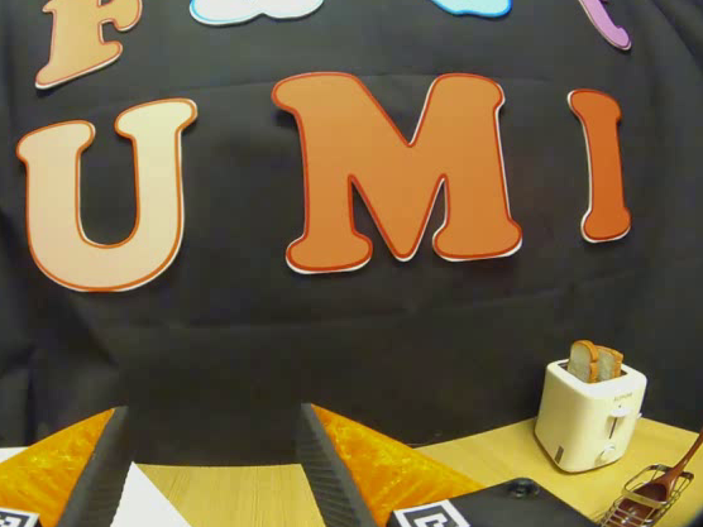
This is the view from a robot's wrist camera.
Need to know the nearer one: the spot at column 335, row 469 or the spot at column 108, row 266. The spot at column 335, row 469.
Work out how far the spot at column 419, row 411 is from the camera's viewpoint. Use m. 0.401 m.
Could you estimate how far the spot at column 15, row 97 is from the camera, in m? 0.375 m.
